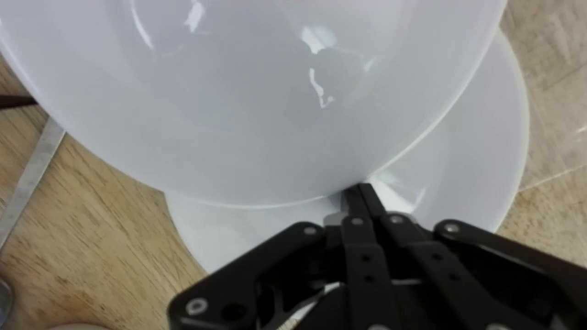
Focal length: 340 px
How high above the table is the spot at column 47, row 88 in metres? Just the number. 0.022
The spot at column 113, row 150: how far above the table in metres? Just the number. 0.019
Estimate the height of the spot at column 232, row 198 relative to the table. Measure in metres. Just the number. 0.015
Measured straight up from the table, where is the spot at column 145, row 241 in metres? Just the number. 0.000
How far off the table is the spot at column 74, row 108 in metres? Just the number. 0.020
